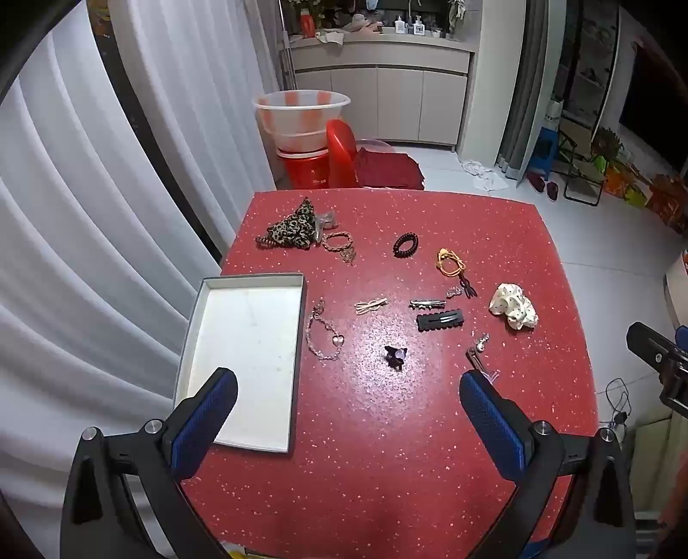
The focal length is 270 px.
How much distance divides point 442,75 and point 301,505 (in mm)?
1974

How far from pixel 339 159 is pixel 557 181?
1.927m

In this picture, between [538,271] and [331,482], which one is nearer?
[331,482]

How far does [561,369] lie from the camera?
0.352m

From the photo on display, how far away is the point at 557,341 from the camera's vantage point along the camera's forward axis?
380 mm

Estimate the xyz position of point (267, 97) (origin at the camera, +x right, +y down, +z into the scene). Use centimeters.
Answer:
(-40.9, -101.5, 105.8)

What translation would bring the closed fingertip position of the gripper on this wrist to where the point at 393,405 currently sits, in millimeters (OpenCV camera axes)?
(69, 130, 232)

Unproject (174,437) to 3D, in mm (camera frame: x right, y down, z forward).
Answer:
(-54, 45, 61)

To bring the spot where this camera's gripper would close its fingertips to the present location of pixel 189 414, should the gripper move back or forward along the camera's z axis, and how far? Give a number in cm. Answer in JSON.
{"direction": "back", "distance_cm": 5.8}

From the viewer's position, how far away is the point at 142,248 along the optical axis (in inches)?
17.19

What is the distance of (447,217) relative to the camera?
0.549 meters

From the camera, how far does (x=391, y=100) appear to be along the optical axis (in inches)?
53.85

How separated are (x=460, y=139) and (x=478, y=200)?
133.7 centimetres

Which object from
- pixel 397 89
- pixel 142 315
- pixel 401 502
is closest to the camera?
pixel 401 502

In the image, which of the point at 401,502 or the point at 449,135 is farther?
the point at 449,135

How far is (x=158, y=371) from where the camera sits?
19.93 inches

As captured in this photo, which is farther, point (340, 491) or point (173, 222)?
point (173, 222)

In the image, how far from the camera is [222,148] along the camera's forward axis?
0.707m

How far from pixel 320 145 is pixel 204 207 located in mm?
710

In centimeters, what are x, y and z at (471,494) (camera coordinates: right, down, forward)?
(18.4, 29.6, 27.5)

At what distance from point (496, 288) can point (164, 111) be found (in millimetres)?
842

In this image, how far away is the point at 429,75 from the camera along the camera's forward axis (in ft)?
3.840

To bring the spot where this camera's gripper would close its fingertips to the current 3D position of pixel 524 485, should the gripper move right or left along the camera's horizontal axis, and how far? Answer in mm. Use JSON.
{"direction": "right", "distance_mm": 51}

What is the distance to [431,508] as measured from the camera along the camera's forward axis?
27.2 cm

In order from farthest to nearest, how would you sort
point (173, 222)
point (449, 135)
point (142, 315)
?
1. point (449, 135)
2. point (173, 222)
3. point (142, 315)

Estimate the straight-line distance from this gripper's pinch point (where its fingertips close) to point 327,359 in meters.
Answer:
0.286

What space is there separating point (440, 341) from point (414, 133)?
170.3cm
